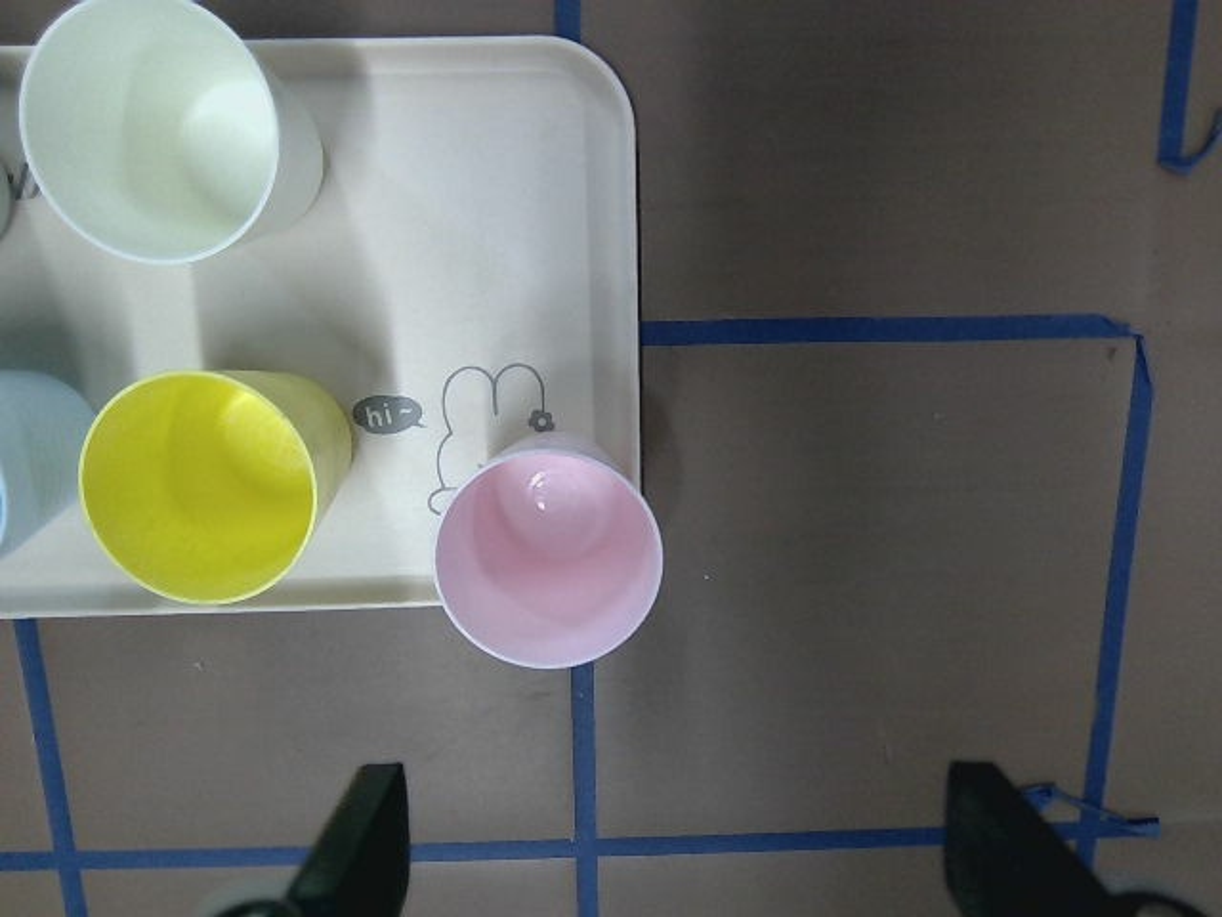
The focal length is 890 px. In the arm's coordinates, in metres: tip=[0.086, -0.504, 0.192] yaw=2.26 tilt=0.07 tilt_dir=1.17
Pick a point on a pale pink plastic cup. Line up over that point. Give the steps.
Pale pink plastic cup: at (548, 539)
Spot straight below the gripper: (640, 551)
Error right in the image ~ -0.036 m
Error up in the image ~ -0.015 m
Image right, in the arm's axes = (cos(yaw), sin(yaw)) = (cos(2.26), sin(2.26)) = (-0.636, 0.772)
Image up, in the arm's axes = (-sin(yaw), cos(yaw)) = (-0.772, -0.636)
Move = error right * image right + error up * image up = -0.036 * (-0.636, 0.772) + (-0.015) * (-0.772, -0.636) = (0.034, -0.018) m
Goal = tip + move = (0.086, -0.504) + (0.034, -0.018) = (0.120, -0.522) m
Length of the move = sqrt(0.034**2 + (-0.018)**2) = 0.038 m
Lined up to begin with (within 0.02 m)? 0.038 >= 0.02, so no
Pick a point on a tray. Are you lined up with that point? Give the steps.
Tray: at (451, 287)
Spot straight below the gripper: (640, 551)
Error right in the image ~ -0.070 m
Error up in the image ~ 0.093 m
Image right, in the arm's axes = (cos(yaw), sin(yaw)) = (cos(2.26), sin(2.26)) = (-0.636, 0.772)
Image up, in the arm's axes = (-sin(yaw), cos(yaw)) = (-0.772, -0.636)
Move = error right * image right + error up * image up = -0.070 * (-0.636, 0.772) + 0.093 * (-0.772, -0.636) = (-0.027, -0.113) m
Goal = tip + move = (0.086, -0.504) + (-0.027, -0.113) = (0.059, -0.617) m
Length of the move = sqrt((-0.027)**2 + (-0.113)**2) = 0.116 m
Lined up (within 0.02 m)? 0.116 >= 0.02, so no
